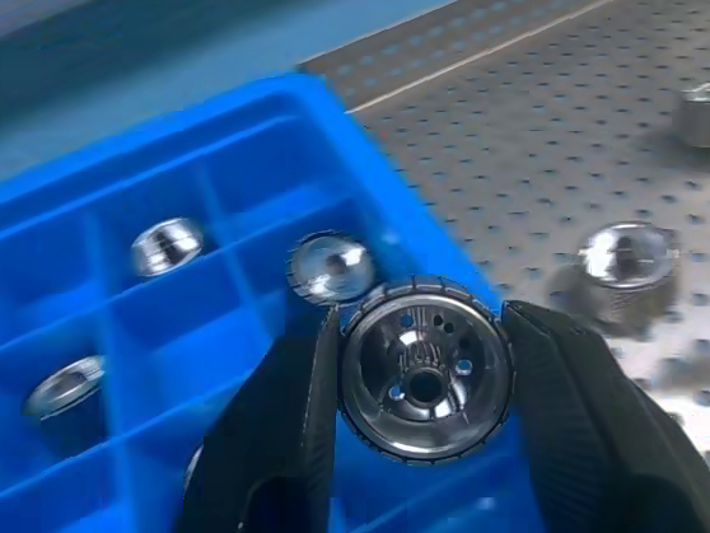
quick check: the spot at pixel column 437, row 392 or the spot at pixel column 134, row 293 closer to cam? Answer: The spot at pixel column 437, row 392
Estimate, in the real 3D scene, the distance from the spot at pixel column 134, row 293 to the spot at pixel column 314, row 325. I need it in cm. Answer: ~12cm
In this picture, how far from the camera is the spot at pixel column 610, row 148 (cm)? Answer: ~26cm
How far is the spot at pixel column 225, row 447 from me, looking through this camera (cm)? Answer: ~7cm
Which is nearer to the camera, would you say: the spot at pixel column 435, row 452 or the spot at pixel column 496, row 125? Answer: The spot at pixel column 435, row 452
